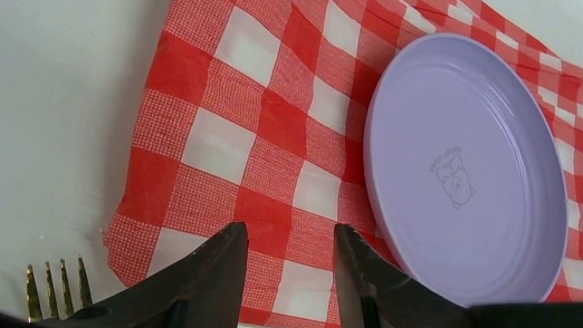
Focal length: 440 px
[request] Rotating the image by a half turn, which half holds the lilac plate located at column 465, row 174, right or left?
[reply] left
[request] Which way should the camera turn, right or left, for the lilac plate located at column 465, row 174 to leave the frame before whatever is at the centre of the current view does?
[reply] left
